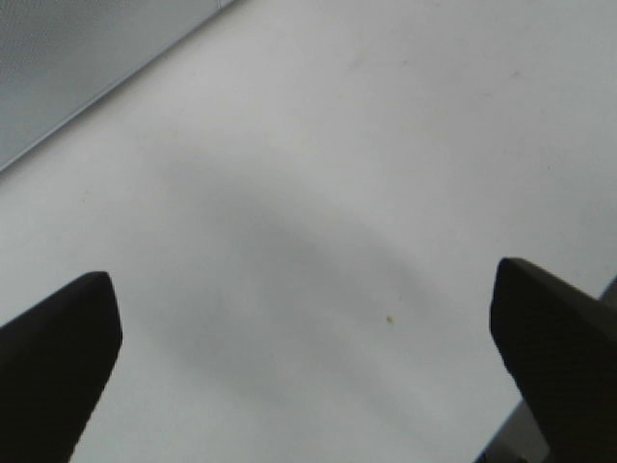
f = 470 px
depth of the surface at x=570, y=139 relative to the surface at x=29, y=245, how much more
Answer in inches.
2.0
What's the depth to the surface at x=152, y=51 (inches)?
12.5
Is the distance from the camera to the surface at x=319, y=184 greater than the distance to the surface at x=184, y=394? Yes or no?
yes
